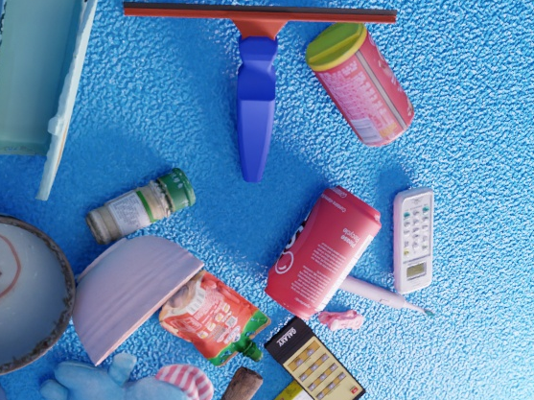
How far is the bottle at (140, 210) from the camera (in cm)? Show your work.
Endpoints: (92, 232), (190, 182)
Real size ~ 11.1 cm
Apparent size = sqrt((190 - 92)**2 + (232 - 182)**2) = 110 px
Focal length ~ 880 px
Depth = focal length * real size / apparent size = 880 * 11.1 / 110 = 88.8 cm
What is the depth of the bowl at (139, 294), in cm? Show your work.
Endpoints: (89, 358), (196, 257)
Real size ~ 14.7 cm
Apparent size = sqrt((196 - 89)**2 + (358 - 257)**2) = 147 px
Depth = focal length * real size / apparent size = 880 * 14.7 / 147 = 88.0 cm
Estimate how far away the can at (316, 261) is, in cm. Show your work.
Endpoints: (359, 198), (283, 307)
Real size ~ 14.7 cm
Apparent size = sqrt((359 - 283)**2 + (307 - 198)**2) = 133 px
Depth = focal length * real size / apparent size = 880 * 14.7 / 133 = 97.3 cm
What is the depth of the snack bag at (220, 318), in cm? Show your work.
Endpoints: (176, 293), (261, 357)
Real size ~ 12.1 cm
Apparent size = sqrt((261 - 176)**2 + (357 - 293)**2) = 106 px
Depth = focal length * real size / apparent size = 880 * 12.1 / 106 = 100.5 cm
